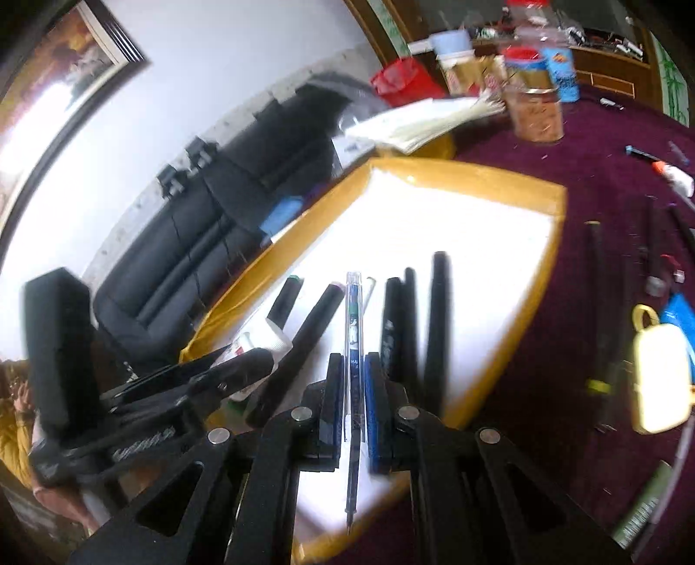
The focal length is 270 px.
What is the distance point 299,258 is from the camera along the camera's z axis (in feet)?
0.915

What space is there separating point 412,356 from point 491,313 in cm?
6.1

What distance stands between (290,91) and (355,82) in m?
0.360

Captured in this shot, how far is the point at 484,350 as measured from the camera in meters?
0.148

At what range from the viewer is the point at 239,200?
0.967 metres

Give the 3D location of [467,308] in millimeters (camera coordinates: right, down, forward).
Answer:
(81, 10, 170)

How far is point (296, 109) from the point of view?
102.7cm

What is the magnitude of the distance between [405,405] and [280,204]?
107.2cm

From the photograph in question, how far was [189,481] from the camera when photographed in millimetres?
48

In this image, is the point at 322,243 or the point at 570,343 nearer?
the point at 570,343

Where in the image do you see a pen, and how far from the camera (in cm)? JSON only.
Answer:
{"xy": [353, 347], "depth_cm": 12.2}

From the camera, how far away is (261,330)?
171 mm

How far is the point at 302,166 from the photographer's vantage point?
106.1 cm

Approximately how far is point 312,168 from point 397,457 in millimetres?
1187

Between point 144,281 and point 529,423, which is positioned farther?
point 144,281

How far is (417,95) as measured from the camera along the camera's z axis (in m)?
0.794

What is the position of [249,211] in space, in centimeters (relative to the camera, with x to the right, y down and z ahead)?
(-40.2, -32.9, 98.7)

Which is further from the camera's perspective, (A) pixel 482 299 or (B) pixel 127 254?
(B) pixel 127 254
